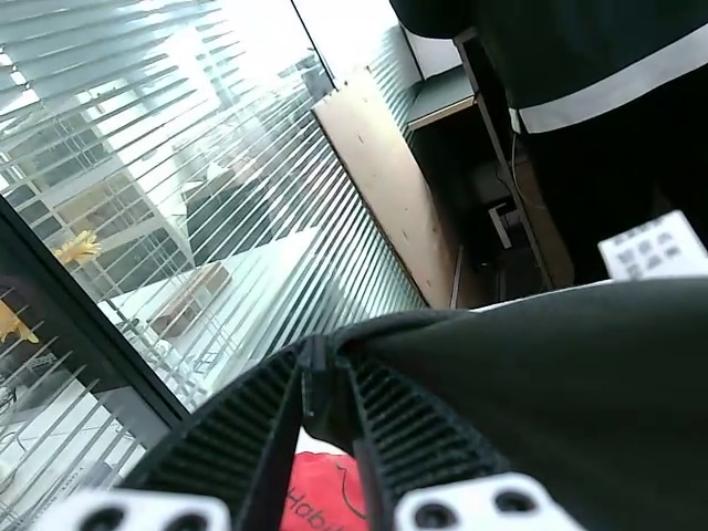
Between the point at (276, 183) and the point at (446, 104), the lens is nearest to the point at (276, 183).
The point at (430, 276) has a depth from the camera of 1691 millimeters.
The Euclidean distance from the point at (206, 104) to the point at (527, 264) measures 1594 millimeters.
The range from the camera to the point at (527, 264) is 2167 millimeters.
